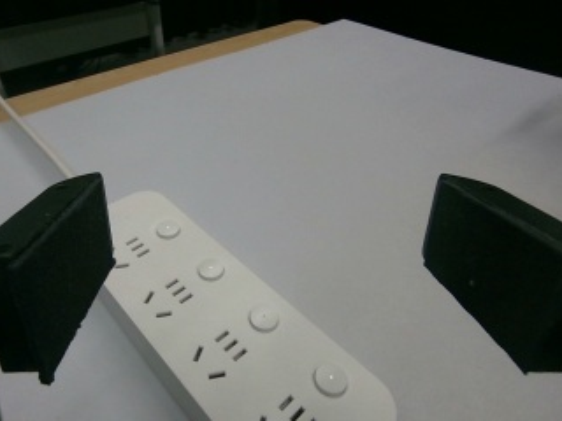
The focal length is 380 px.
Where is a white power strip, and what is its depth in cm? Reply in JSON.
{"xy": [250, 365], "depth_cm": 17.7}
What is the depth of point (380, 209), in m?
0.306
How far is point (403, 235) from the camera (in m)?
0.284
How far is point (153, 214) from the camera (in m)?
0.251
